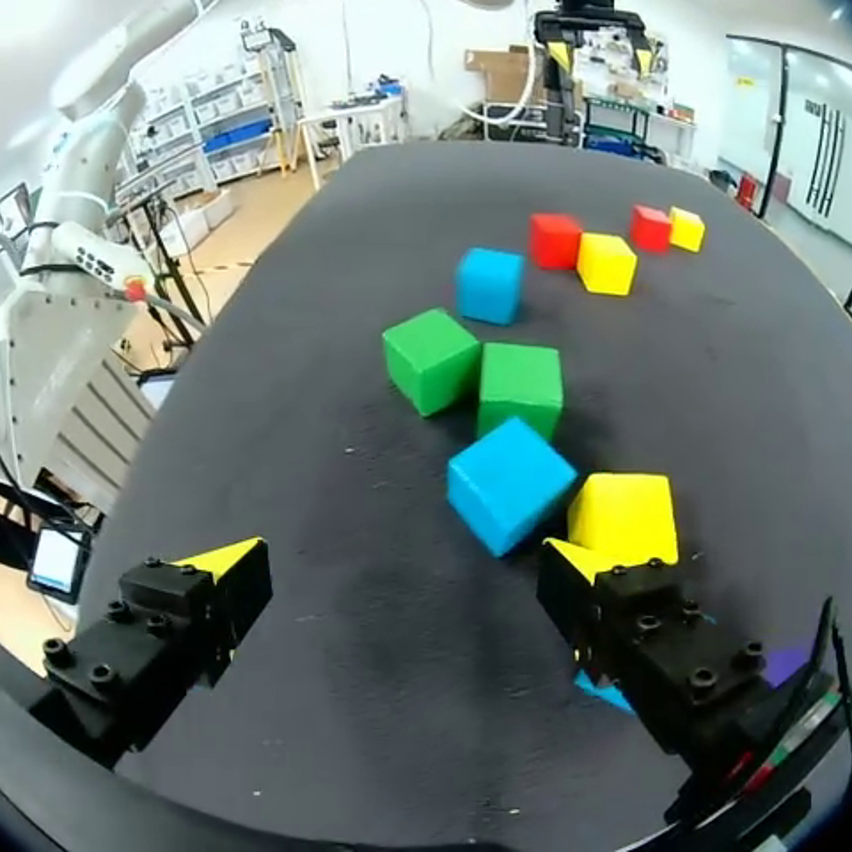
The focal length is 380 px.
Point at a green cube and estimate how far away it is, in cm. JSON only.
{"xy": [432, 354], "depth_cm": 14.7}
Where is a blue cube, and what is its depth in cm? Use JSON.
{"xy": [510, 478], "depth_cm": 11.0}
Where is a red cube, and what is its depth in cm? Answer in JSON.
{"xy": [554, 235], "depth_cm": 21.6}
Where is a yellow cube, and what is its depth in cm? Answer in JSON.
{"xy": [606, 265], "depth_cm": 19.9}
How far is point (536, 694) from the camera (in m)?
0.091
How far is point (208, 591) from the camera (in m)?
0.067
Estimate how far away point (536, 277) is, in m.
0.229
